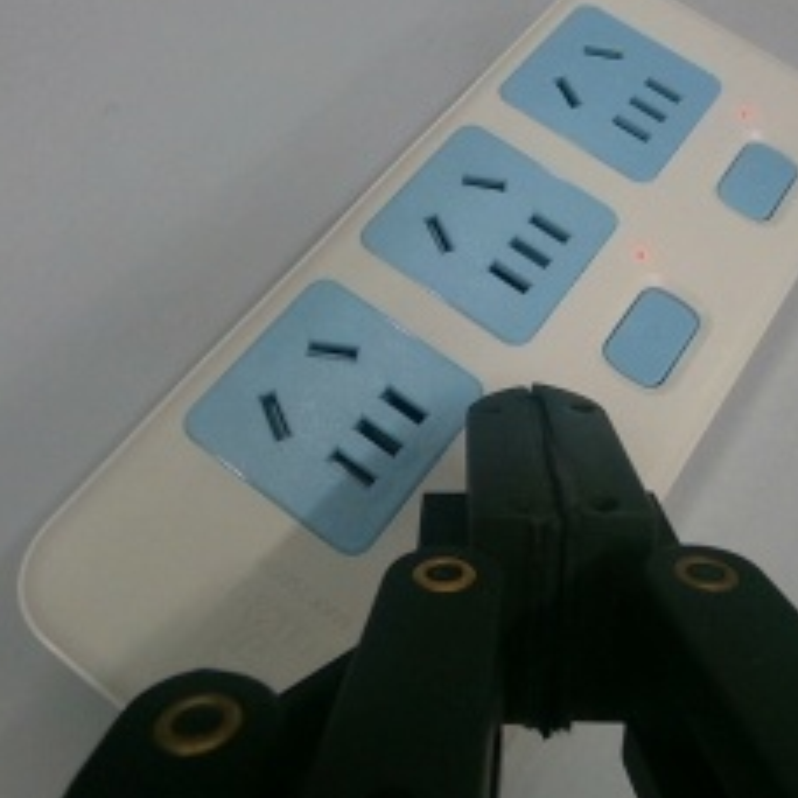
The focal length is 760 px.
(1) To grasp the blue switch seen at (761, 176), what opening width is needed, in cm? Answer in a sentence.
Solution: The blue switch seen at (761, 176) is approximately 1.1 cm in width.
